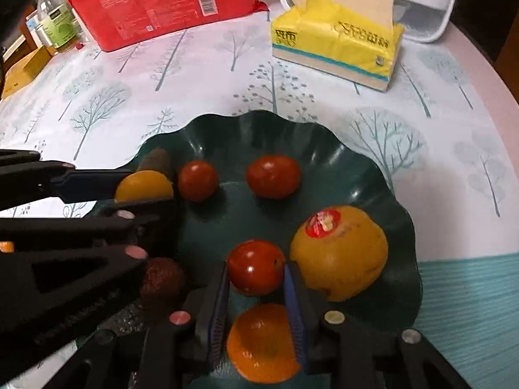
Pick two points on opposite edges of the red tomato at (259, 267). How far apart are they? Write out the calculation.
Real span ~ 2.5 cm
Opposite edges: (227, 267), (284, 267)
Span in the image = 284 - 227 = 57 px
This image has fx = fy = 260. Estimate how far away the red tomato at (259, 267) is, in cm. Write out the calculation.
Distance from the camera = focal length * real span / span in the image = 260 * 2.5 / 57 = 11.4 cm
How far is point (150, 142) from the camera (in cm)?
18.9
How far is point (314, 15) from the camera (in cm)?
20.2
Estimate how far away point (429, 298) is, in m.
0.141
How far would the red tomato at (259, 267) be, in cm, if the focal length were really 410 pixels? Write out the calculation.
Distance from the camera = focal length * real span / span in the image = 410 * 2.5 / 57 = 18.0 cm
